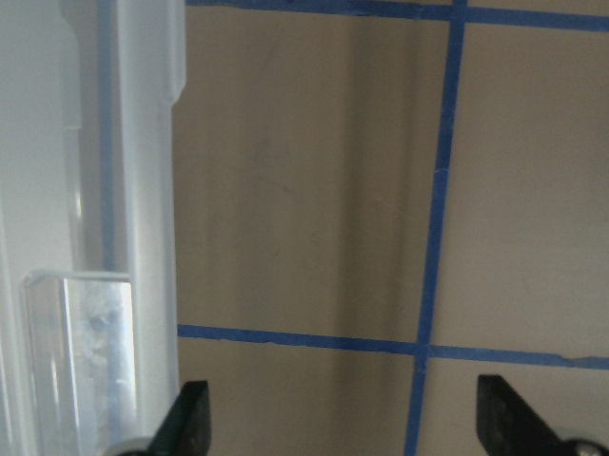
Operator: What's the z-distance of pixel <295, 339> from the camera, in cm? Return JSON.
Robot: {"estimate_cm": 33.9}
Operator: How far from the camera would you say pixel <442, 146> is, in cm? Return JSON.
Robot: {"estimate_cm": 30.5}
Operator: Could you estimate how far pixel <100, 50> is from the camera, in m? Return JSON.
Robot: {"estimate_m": 0.301}
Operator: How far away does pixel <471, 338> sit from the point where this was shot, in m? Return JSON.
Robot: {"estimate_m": 0.333}
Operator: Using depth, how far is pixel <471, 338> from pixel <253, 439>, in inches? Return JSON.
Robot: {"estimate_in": 7.5}
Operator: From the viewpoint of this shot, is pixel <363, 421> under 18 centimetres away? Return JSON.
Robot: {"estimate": false}
